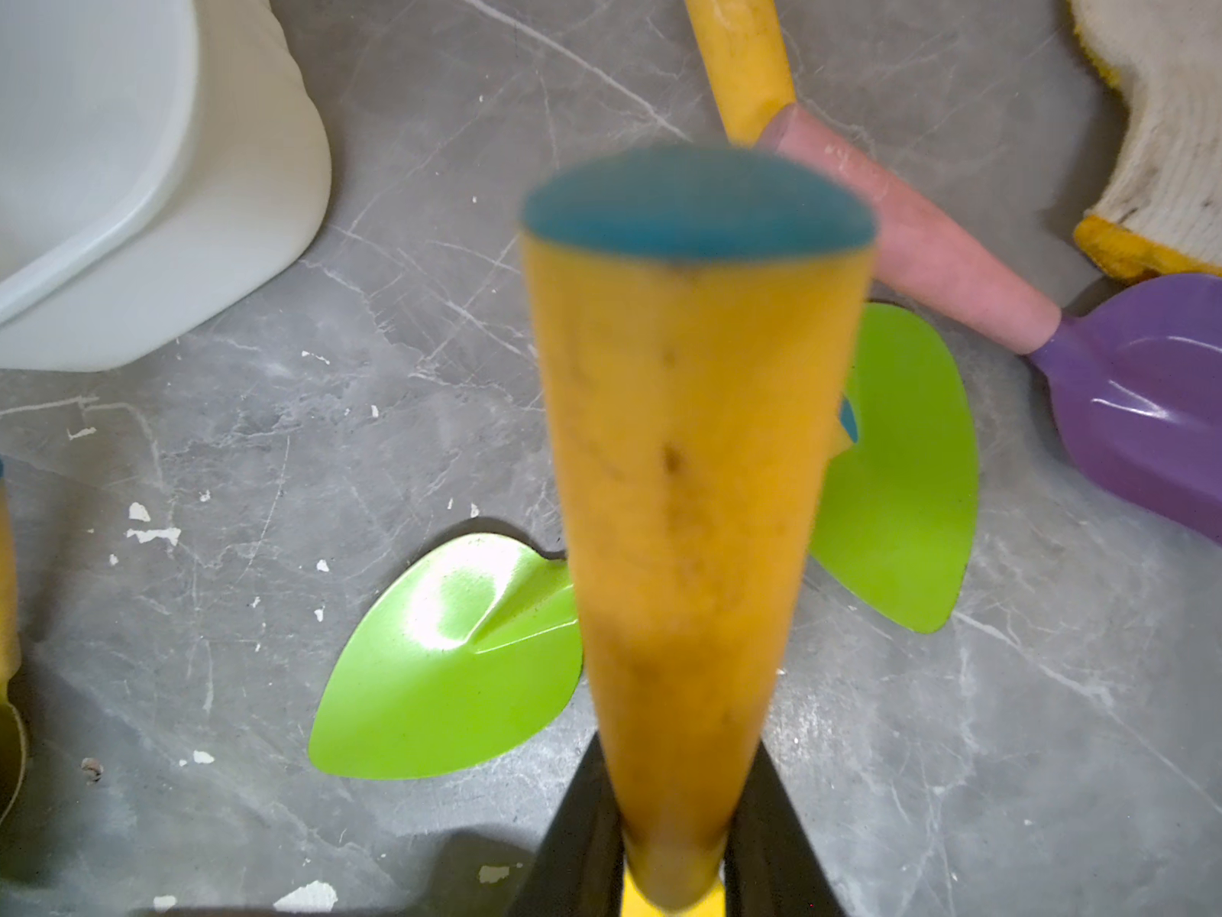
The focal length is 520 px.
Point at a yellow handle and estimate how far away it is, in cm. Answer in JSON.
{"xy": [738, 36], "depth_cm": 14.8}
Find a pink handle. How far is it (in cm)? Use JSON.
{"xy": [937, 265], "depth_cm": 14.8}
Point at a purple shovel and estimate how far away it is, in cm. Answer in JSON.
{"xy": [1217, 393], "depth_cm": 16.0}
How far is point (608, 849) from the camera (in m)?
0.070
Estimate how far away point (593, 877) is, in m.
0.063
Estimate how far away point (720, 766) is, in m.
0.065
